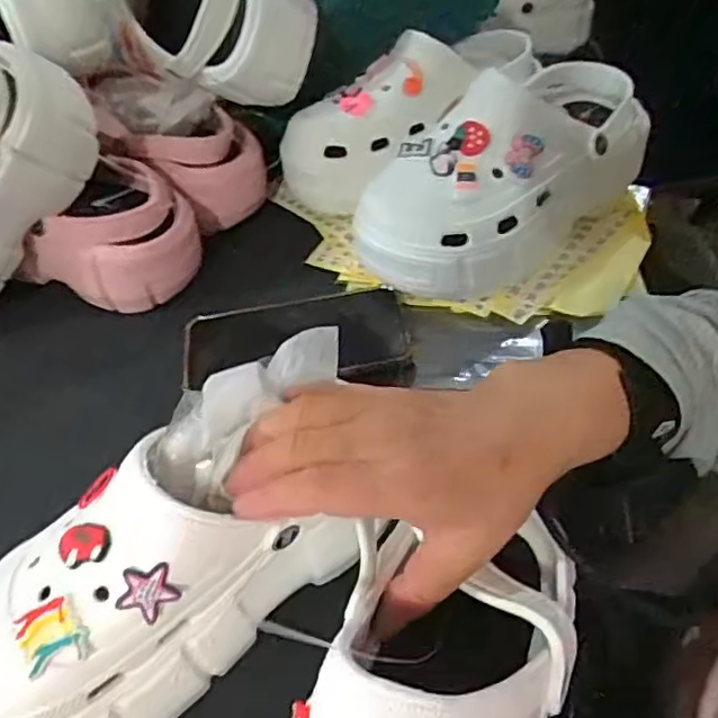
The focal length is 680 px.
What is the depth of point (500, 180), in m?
0.467
